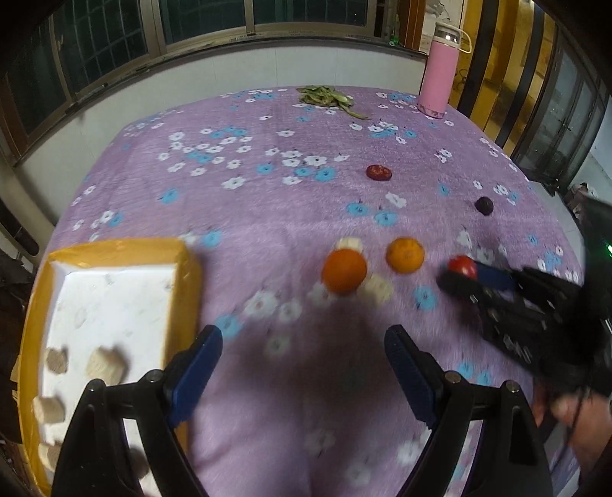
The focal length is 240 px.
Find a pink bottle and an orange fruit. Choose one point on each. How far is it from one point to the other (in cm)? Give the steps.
Pink bottle: pixel (436, 86), depth ≈ 32.2 cm
Orange fruit: pixel (345, 268), depth ≈ 15.7 cm
Offset in the image plane ≈ 44.4 cm
Depth offset = 32.2 − 15.7 = 16.5 cm
Distance = √(offset in the image plane² + depth offset²) = √(44.4² + 16.5²) = 47.4 cm
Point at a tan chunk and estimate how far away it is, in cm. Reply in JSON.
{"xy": [111, 363], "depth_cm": 12.4}
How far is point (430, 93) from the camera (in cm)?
34.2
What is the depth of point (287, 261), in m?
0.193
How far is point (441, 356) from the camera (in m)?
0.149
